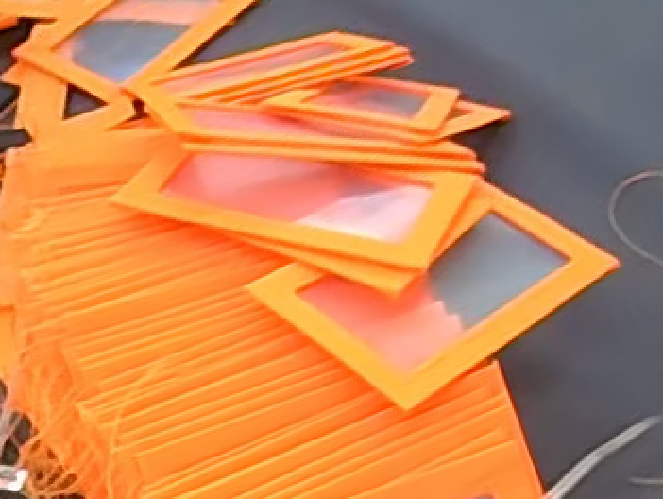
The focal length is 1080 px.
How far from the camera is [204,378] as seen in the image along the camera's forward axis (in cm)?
29.7

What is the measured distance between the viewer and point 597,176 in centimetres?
43.8

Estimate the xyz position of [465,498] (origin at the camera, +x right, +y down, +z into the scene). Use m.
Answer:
(0.036, 0.066, 0.284)

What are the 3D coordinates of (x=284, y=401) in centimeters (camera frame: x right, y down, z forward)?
(-1.3, 4.2, 29.3)

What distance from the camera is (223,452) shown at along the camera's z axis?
0.934 ft

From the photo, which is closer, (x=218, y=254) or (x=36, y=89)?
(x=218, y=254)

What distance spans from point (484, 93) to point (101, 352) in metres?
0.23

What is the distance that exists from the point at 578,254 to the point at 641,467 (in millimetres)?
70

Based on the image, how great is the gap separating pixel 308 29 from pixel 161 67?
0.237 feet

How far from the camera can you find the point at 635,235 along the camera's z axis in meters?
0.41

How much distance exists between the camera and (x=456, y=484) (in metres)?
0.28

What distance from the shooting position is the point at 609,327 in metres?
0.39

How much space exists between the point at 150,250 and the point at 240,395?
0.07 m

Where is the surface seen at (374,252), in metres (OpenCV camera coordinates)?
(0.013, 0.001, 0.319)

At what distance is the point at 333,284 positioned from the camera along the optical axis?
1.031ft

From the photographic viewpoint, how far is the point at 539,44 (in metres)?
0.49

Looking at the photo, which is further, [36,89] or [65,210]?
[36,89]

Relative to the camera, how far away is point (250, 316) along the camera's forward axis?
30.8cm

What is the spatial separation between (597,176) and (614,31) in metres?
0.10

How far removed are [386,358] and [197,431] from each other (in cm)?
5.6
